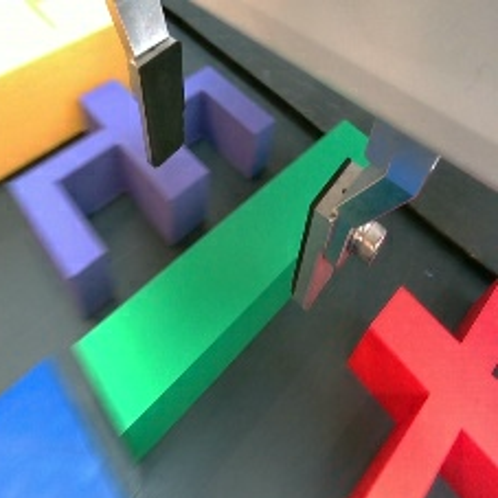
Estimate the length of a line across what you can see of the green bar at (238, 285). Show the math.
Real span ≈ 5.2 cm
Edge pixels: (197, 245), (270, 317)
Apparent span = √((270 − 197)² + (317 − 245)²) = 103 px
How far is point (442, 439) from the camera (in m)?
0.142
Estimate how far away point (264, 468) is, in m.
0.161
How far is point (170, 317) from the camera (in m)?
0.153
